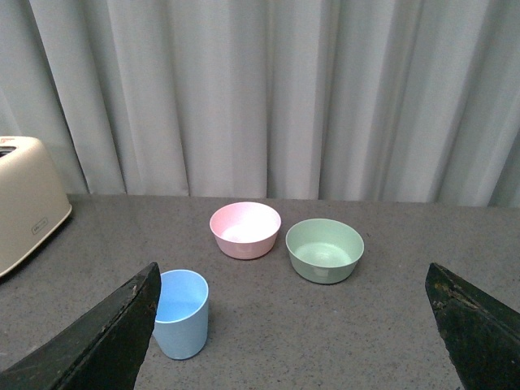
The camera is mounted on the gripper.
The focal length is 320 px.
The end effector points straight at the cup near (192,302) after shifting 3.8 inches left and 9.9 inches down.
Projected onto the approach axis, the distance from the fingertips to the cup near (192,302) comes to 8.4 inches.
